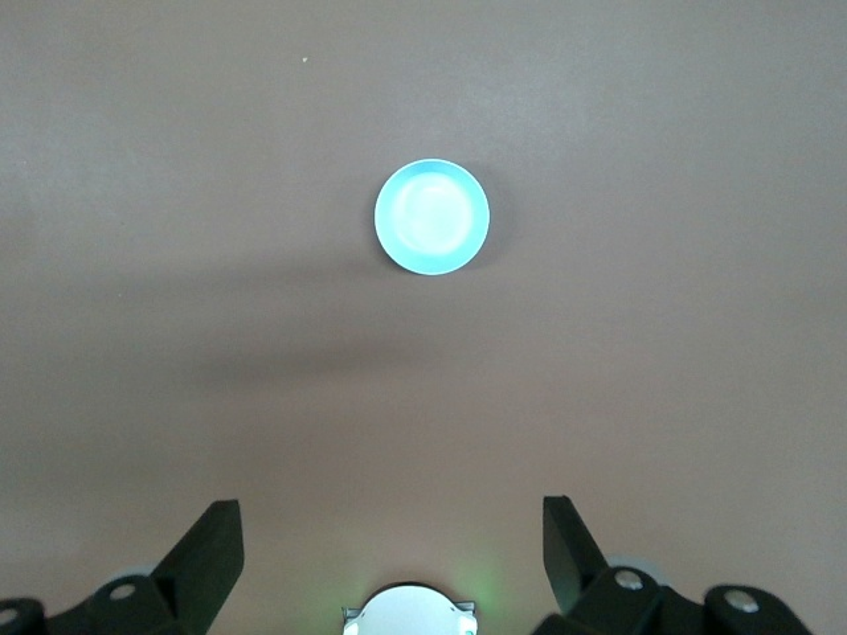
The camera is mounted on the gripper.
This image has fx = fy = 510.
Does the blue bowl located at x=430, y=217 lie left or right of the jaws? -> Right
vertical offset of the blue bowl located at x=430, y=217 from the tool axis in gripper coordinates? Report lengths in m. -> Up 0.126m
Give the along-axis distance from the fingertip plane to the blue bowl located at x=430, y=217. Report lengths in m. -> 0.431m
